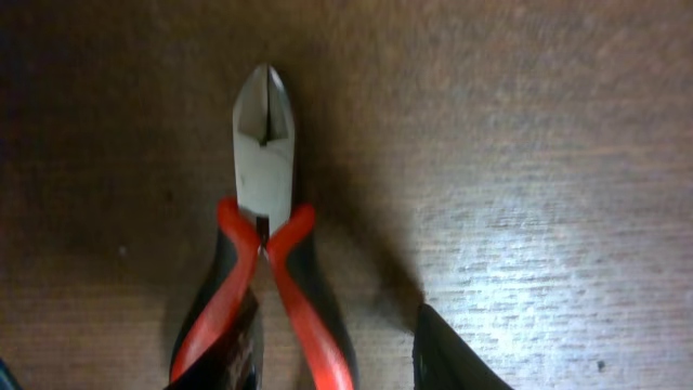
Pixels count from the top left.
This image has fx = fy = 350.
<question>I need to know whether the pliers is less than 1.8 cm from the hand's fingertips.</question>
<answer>No.</answer>
